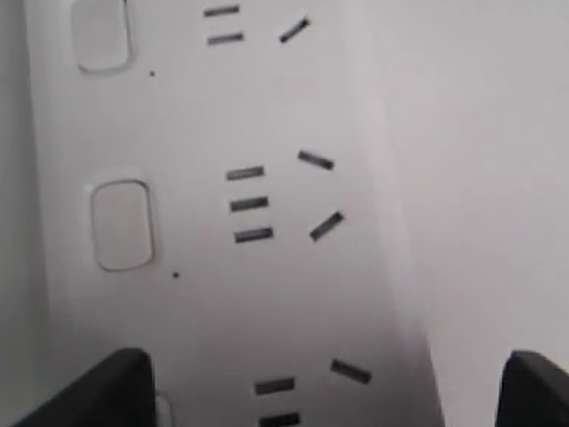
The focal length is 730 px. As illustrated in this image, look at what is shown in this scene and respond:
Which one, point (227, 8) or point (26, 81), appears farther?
point (26, 81)

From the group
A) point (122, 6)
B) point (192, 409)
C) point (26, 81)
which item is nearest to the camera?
point (192, 409)

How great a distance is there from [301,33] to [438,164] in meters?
0.04

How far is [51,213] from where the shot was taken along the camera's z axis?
0.487 ft

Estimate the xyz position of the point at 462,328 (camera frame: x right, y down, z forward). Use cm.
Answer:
(4.0, 2.6, 16.2)

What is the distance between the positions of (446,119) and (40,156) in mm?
91

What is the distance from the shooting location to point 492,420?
0.16 meters

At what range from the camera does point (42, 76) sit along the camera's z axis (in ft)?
0.51

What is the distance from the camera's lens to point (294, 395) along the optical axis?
0.444ft

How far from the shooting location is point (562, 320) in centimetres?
16.0

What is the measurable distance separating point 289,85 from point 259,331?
0.05 metres

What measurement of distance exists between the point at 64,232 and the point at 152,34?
4.4 centimetres

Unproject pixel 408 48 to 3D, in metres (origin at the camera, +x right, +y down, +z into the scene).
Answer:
(0.030, -0.040, 0.179)

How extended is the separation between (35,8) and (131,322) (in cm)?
7.0

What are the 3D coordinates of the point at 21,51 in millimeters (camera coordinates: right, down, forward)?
(-65, -40, 186)

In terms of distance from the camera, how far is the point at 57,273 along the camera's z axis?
5.74 inches

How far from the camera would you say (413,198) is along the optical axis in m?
0.17

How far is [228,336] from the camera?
13.9cm

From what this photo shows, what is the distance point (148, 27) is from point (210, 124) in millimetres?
25

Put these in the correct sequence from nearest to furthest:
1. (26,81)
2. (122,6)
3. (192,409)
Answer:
(192,409) < (122,6) < (26,81)

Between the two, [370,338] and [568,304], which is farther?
[568,304]

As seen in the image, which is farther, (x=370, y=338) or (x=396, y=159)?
(x=396, y=159)

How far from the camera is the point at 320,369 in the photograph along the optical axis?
0.447 ft
